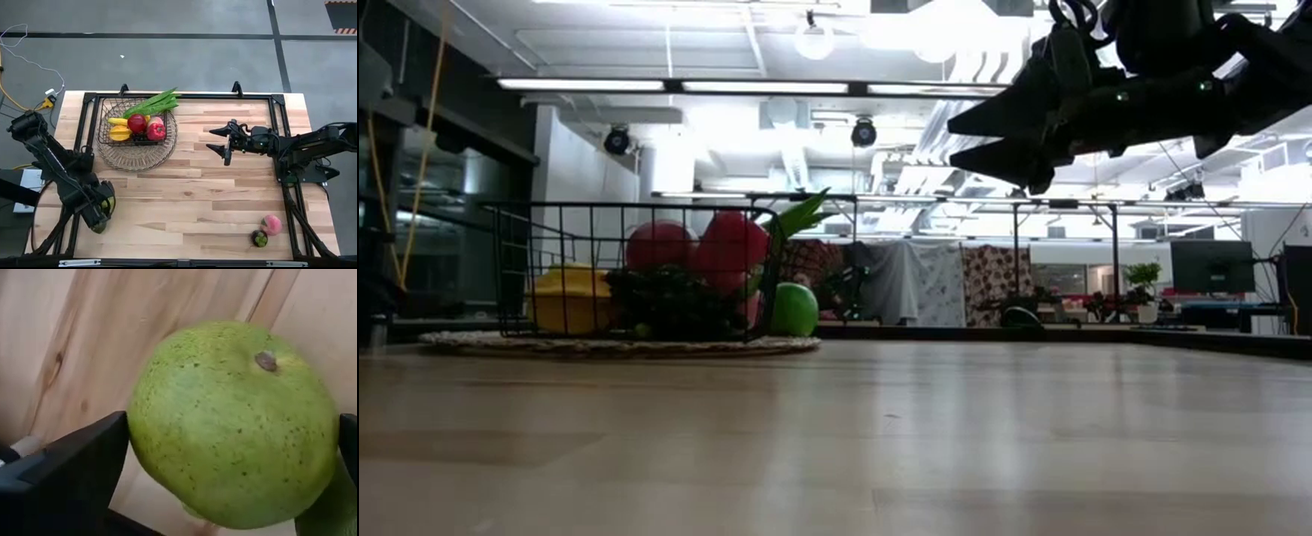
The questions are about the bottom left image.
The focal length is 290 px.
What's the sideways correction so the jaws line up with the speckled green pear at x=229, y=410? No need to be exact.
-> Left by 5 mm
